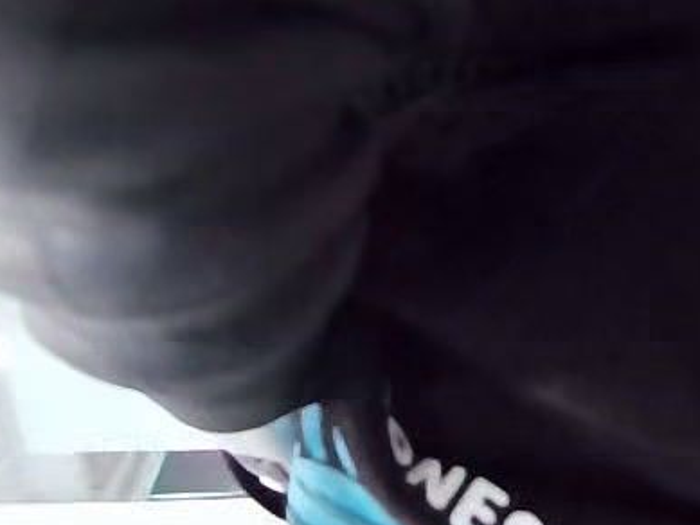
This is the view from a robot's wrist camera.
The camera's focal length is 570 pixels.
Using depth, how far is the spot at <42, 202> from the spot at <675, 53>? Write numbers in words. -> Thirteen centimetres.
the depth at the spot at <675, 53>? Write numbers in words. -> Thirteen centimetres.
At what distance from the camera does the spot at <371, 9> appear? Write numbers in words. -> Eight centimetres.
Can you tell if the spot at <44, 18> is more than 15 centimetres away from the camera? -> No.
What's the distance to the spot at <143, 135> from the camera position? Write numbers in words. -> Eight centimetres.
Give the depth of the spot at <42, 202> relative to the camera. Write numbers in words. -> Nine centimetres.
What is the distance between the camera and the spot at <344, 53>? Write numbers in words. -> Eight centimetres.
